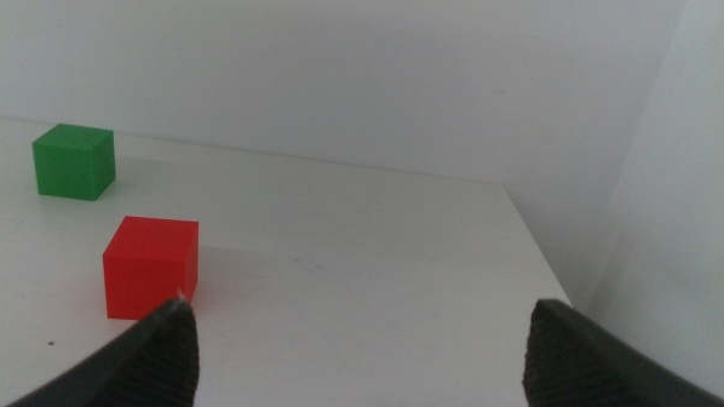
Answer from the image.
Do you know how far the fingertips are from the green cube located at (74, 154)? 17.2 in.
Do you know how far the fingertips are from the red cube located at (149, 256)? 10.2 in.
